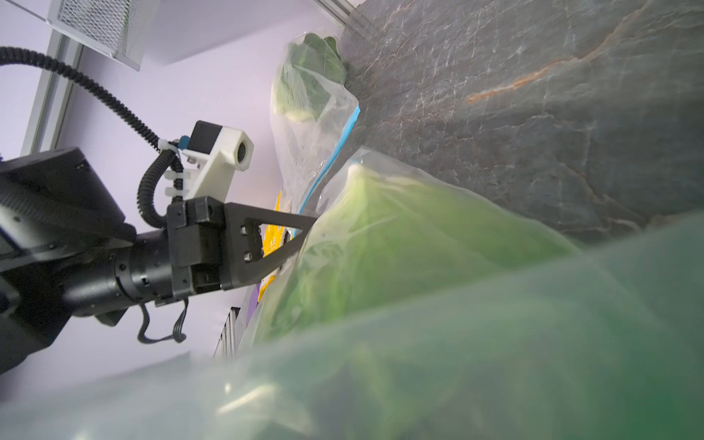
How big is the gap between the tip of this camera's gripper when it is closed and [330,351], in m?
0.083

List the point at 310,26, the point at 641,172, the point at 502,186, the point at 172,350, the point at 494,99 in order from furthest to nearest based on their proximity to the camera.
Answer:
the point at 172,350
the point at 310,26
the point at 494,99
the point at 502,186
the point at 641,172

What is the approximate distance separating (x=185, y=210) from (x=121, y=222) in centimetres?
5.9

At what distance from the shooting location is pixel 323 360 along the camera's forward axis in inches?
6.53

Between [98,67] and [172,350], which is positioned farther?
[172,350]

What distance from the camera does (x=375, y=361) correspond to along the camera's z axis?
14.9 centimetres

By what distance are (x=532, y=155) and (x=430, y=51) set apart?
165 mm

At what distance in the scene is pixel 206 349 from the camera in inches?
25.65

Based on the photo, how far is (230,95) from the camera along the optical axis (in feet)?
1.630

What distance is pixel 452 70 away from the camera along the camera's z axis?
21.8 centimetres

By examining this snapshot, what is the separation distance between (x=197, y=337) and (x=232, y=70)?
0.603 meters

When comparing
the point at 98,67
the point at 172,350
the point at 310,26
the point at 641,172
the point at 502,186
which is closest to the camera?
the point at 641,172

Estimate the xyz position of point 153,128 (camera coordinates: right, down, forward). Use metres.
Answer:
(-0.372, -0.147, 0.456)

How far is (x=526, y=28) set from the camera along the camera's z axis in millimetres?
170

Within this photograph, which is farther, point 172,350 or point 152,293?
point 172,350

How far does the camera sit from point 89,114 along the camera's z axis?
415 mm

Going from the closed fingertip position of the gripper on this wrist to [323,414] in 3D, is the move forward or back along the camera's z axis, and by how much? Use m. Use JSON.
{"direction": "back", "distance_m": 0.033}

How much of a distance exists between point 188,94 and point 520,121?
545 mm

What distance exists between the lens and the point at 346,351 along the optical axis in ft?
0.529

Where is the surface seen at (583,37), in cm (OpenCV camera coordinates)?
(13.0, -9.3, 13.9)

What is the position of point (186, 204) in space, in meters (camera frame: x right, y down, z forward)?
(-0.122, -0.006, 0.180)

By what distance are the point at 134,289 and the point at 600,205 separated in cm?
28.9

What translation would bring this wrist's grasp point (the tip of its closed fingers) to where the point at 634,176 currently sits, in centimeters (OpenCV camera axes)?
(12.3, -6.6, 1.3)

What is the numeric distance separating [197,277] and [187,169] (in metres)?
0.092

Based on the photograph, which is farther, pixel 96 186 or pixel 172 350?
pixel 172 350

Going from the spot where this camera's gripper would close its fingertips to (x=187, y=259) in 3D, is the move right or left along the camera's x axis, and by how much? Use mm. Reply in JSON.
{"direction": "left", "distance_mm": 112}

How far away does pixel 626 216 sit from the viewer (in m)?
0.107
